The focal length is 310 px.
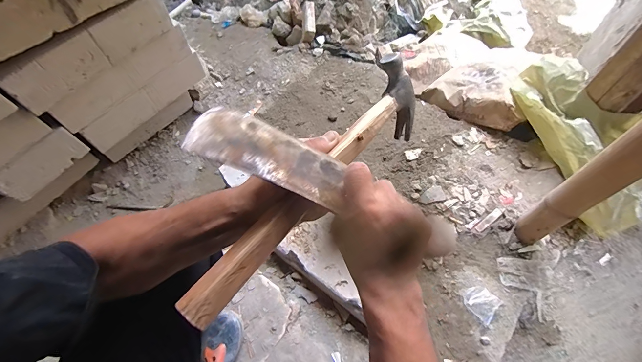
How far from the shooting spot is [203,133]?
0.236 metres

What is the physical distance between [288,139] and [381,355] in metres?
0.215

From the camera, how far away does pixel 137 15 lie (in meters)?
0.755

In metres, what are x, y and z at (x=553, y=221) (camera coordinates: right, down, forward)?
(0.564, 0.099, 0.745)

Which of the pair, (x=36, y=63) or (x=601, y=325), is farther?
(x=601, y=325)

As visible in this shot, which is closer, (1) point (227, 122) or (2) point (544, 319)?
(1) point (227, 122)

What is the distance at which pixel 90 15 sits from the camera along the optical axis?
67.2 cm

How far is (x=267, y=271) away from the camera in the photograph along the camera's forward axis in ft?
2.654

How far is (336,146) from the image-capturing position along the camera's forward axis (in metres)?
0.333

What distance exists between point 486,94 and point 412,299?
3.180 ft

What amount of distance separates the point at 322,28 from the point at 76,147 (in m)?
0.900

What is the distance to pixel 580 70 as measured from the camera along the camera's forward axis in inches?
38.82

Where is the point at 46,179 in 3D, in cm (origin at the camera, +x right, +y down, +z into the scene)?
(-70.0, -0.3, 78.2)

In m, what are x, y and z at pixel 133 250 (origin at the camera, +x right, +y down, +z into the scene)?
(-0.203, 0.075, 0.332)

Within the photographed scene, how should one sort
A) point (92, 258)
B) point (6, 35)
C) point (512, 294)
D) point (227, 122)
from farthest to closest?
point (512, 294)
point (6, 35)
point (92, 258)
point (227, 122)

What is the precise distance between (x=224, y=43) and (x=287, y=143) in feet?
3.836

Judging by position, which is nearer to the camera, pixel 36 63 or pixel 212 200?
pixel 212 200

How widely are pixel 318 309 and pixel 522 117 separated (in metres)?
0.863

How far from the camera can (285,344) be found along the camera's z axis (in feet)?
2.271

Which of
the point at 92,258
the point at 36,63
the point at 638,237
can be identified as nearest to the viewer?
the point at 92,258

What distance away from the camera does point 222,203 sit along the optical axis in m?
0.327

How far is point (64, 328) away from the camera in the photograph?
284mm

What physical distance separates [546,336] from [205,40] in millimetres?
1590
